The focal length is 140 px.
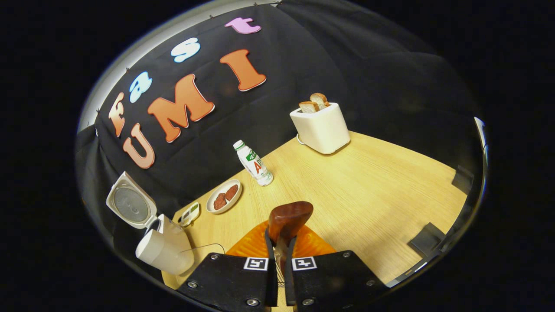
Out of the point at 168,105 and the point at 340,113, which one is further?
the point at 168,105

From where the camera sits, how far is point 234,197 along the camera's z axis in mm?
457

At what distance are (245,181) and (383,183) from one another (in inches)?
19.52

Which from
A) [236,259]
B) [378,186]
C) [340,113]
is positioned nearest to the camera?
[236,259]

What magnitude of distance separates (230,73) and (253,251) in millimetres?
773

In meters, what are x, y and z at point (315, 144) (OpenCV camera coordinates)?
(0.118, -0.052, 0.435)

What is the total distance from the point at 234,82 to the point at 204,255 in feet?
2.719

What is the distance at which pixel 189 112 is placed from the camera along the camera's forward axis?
57.2cm

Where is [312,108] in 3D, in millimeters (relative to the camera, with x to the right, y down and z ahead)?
(96, -165, 371)

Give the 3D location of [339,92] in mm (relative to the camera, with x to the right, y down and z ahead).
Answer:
(367, -457, 705)

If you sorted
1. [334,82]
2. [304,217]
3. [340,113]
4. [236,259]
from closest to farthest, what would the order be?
[236,259]
[304,217]
[340,113]
[334,82]

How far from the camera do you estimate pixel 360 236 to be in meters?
0.170

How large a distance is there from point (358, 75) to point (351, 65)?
7.9 centimetres

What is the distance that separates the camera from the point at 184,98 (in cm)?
53.4

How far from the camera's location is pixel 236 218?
1.269 ft

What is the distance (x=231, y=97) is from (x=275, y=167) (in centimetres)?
44.8

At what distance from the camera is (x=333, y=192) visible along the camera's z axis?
0.965 ft

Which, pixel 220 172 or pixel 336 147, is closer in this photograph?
pixel 336 147

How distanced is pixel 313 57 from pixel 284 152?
66.8 centimetres

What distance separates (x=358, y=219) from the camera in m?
0.201

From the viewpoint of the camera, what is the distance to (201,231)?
405 millimetres

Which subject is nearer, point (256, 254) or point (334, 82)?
point (256, 254)

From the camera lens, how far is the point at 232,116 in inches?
25.36
